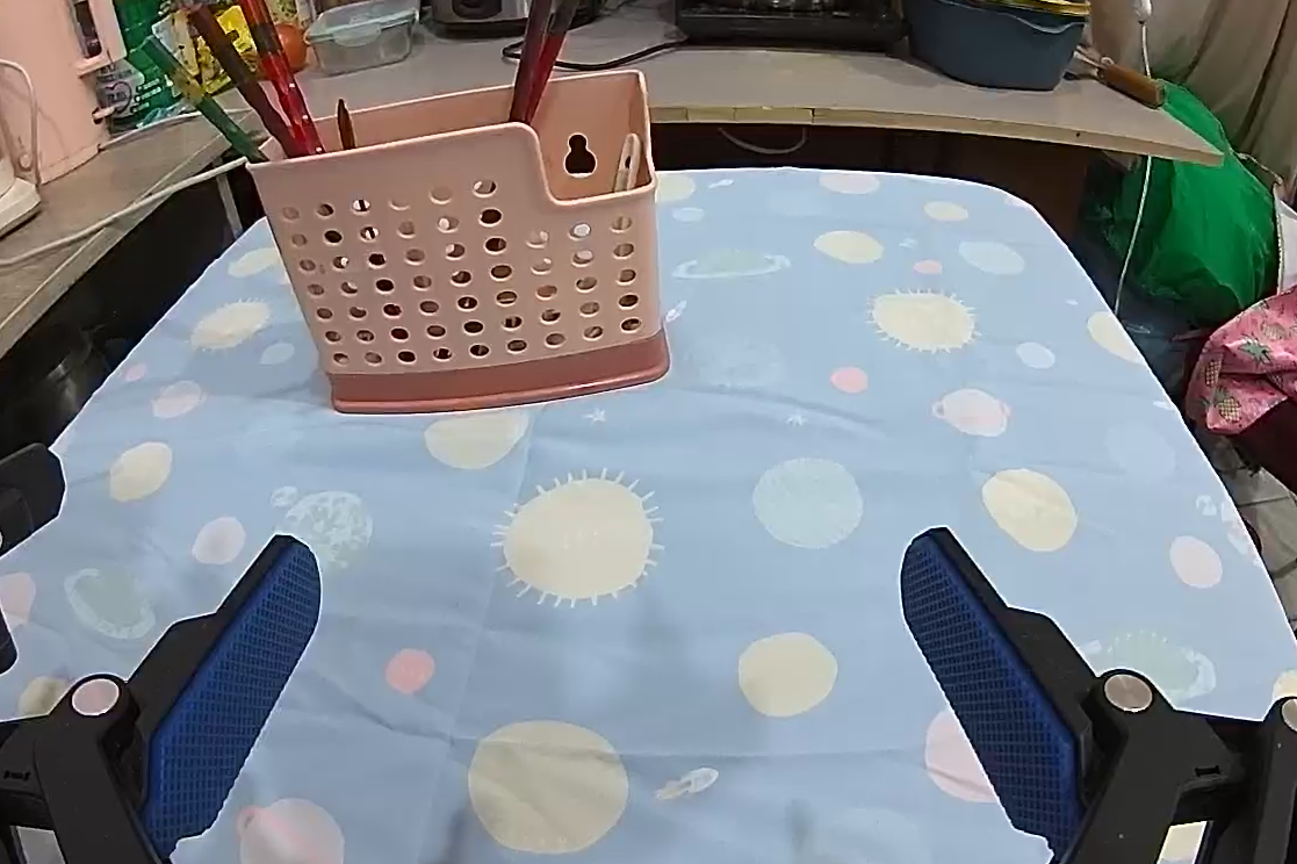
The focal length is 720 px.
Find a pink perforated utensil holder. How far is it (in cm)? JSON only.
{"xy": [468, 260], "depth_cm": 31.9}
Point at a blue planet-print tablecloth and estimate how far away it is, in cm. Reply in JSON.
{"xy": [723, 492], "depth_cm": 30.1}
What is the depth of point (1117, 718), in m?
0.054
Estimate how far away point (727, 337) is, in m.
0.390
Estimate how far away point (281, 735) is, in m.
0.220
